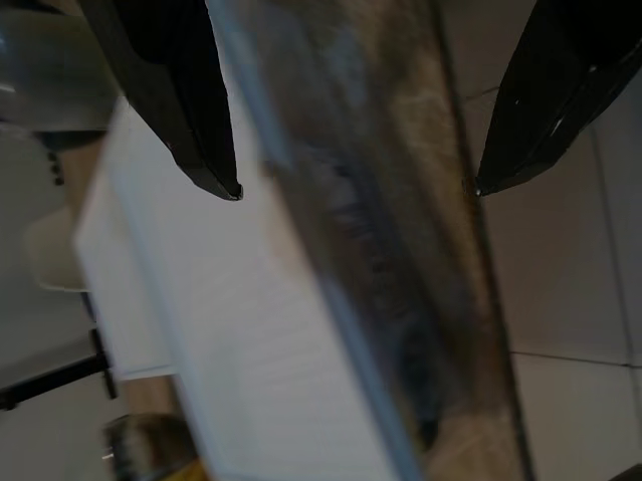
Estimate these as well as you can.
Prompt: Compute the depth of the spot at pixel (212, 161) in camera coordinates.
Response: approximately 8.6 centimetres

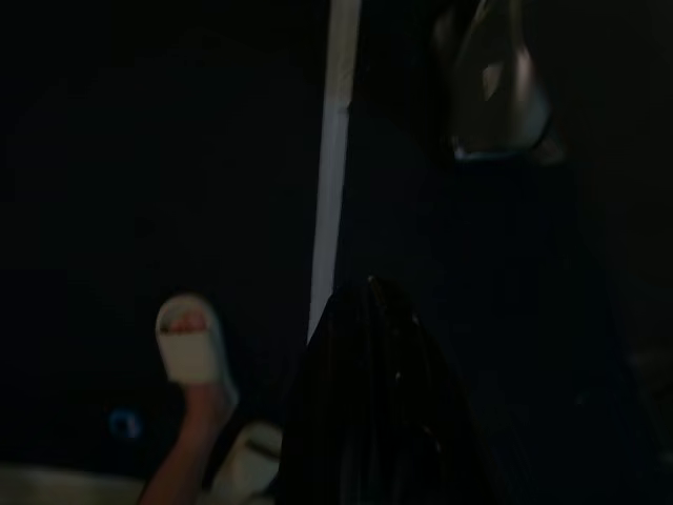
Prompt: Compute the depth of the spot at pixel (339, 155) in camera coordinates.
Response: approximately 53.9 centimetres

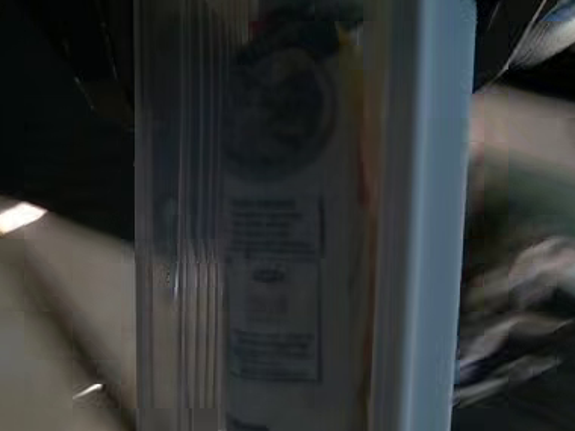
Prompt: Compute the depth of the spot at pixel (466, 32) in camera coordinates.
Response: approximately 7.8 centimetres

